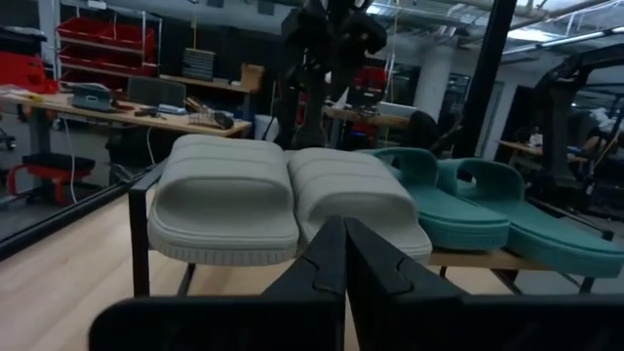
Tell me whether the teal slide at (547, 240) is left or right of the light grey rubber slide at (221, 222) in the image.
Right.
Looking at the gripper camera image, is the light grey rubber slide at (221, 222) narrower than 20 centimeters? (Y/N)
Y.
